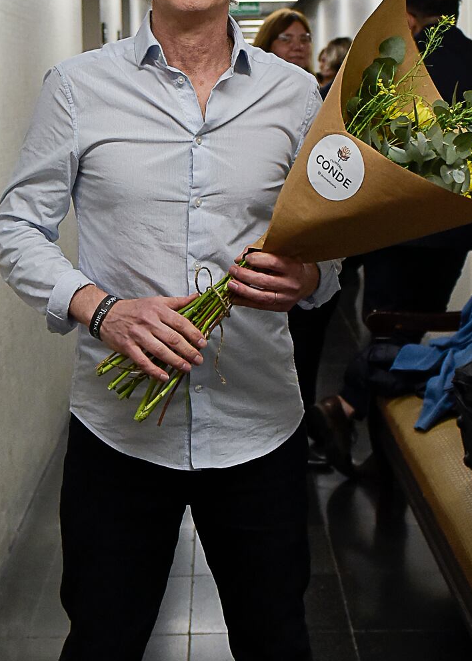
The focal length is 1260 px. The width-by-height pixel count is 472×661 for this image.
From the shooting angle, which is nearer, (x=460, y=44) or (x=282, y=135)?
(x=282, y=135)

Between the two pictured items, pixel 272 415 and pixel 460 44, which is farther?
pixel 460 44

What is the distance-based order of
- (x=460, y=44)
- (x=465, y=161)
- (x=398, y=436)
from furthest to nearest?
(x=460, y=44)
(x=398, y=436)
(x=465, y=161)

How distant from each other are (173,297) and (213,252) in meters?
0.12

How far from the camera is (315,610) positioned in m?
3.73

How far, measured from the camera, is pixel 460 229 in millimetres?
4954

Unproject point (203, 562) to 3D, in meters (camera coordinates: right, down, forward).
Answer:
(-0.11, 0.78, 4.18)

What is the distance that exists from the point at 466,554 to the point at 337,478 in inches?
91.5

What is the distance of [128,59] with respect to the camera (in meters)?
2.02

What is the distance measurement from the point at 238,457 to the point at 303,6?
53.2 ft

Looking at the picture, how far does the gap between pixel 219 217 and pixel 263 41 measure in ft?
11.8

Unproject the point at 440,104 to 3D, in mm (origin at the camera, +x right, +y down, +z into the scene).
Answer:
(306, -336, 1908)

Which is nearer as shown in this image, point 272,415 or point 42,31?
point 272,415

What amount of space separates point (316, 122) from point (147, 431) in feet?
1.80

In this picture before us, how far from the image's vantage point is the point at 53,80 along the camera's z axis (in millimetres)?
1984

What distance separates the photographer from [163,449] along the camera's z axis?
2.01m

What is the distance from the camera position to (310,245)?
187 centimetres

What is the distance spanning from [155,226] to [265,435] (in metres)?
0.38

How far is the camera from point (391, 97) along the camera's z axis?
1.89m

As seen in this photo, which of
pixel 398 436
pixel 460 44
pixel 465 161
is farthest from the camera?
pixel 460 44

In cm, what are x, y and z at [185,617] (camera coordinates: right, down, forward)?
(-15, 85, 368)

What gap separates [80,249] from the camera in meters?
2.08

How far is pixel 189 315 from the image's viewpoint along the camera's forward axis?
6.21ft
